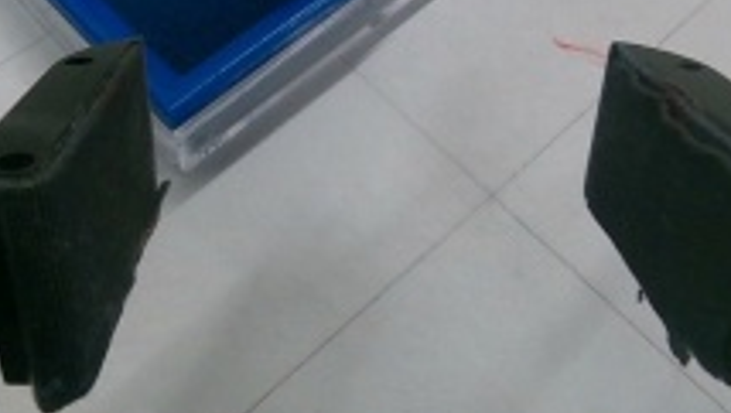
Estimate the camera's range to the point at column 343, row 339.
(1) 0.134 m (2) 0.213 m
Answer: (1)
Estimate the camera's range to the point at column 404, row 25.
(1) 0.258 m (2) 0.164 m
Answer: (2)
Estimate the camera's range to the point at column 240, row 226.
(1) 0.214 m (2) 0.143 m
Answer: (2)
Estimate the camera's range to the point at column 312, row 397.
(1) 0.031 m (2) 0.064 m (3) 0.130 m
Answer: (3)
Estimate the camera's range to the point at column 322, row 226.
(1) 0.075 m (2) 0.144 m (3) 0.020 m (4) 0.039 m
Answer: (2)
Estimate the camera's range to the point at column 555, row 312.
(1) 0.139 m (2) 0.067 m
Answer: (1)
